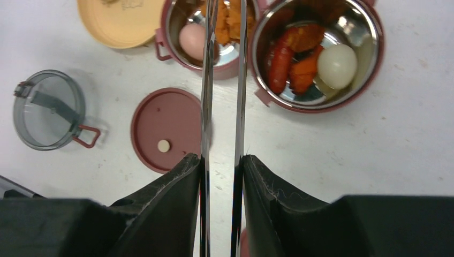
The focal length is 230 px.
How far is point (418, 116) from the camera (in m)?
0.314
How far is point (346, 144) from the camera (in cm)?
33.6
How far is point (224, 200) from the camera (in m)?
0.380
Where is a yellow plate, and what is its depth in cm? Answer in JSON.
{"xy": [122, 22], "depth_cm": 41.7}
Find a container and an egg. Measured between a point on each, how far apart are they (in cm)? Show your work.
Container: at (349, 19), depth ~ 27.0 cm
Egg: at (338, 61), depth ~ 29.5 cm
Difference across the image ~ 4.3 cm
Depth difference = 29.5 - 27.0 = 2.5 cm
Distance = sqrt(difference across the image**2 + depth difference**2) = sqrt(4.3**2 + 2.5**2) = 5.0 cm
